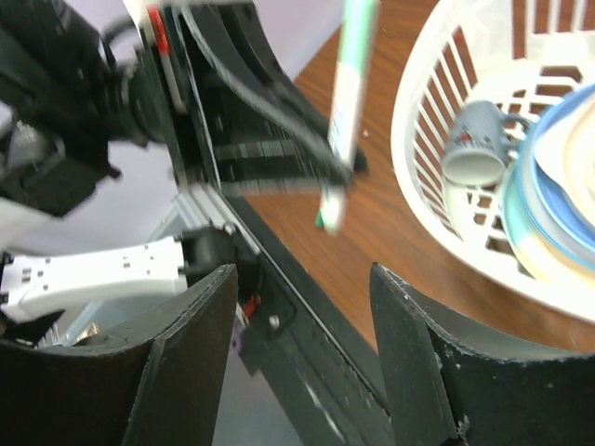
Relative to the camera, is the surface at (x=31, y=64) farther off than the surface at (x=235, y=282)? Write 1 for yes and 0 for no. 1
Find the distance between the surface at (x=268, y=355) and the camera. 20.7 in
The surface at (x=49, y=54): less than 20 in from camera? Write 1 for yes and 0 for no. 1
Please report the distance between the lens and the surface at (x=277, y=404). 19.5 in
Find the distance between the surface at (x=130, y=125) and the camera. 9.3 in
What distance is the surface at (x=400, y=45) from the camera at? 23.5 in
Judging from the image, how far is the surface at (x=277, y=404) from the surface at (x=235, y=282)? 16.1 in
